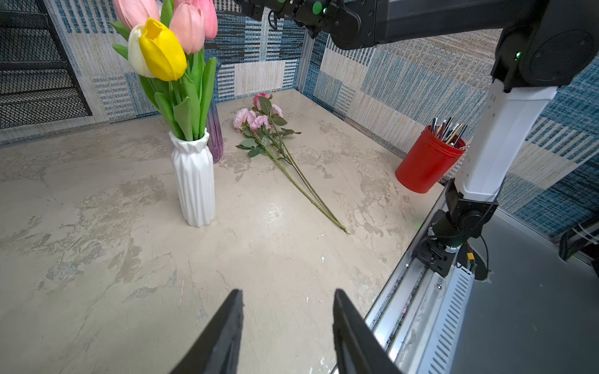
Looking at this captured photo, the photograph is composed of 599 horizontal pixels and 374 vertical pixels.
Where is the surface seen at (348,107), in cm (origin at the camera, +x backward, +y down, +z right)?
(-90.4, -29.7, 25.1)

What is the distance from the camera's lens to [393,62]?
0.718 metres

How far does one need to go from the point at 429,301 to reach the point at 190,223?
1.552ft

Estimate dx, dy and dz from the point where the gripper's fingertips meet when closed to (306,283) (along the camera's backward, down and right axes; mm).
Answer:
(-276, 119, 29)

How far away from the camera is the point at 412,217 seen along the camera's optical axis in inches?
21.45

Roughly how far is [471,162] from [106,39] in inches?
31.83

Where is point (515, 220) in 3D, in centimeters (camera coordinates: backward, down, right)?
(-62.4, 10.9, 67.5)

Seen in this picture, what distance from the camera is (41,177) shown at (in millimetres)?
412

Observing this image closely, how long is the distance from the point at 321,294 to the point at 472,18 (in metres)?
0.449

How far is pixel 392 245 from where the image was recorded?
469 mm

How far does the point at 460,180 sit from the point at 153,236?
58.6 cm

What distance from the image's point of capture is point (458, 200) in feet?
1.346

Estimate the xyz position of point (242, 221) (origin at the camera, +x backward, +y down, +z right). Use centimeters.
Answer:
(-43.4, 7.7, -9.8)

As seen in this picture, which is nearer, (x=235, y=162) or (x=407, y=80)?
(x=235, y=162)

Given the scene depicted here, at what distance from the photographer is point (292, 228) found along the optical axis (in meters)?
0.446

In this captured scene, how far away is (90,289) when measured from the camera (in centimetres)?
30.4

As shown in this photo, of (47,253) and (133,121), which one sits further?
(133,121)

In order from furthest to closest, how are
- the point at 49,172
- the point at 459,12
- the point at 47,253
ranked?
the point at 49,172
the point at 47,253
the point at 459,12

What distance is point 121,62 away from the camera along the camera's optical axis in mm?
523

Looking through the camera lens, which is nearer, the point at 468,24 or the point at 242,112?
the point at 468,24

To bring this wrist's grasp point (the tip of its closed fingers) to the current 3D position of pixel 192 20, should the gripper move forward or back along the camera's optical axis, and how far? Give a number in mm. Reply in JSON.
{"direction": "forward", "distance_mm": 111}

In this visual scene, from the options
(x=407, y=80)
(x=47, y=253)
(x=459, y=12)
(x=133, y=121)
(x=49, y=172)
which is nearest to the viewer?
(x=459, y=12)

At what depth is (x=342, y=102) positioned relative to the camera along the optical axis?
91.4cm

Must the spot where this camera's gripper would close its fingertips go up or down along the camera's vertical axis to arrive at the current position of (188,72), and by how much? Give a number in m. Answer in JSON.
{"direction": "up", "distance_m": 0.171}

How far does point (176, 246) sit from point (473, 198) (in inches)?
21.78

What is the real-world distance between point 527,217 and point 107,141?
1.165m

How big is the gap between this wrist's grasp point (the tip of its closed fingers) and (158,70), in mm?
203
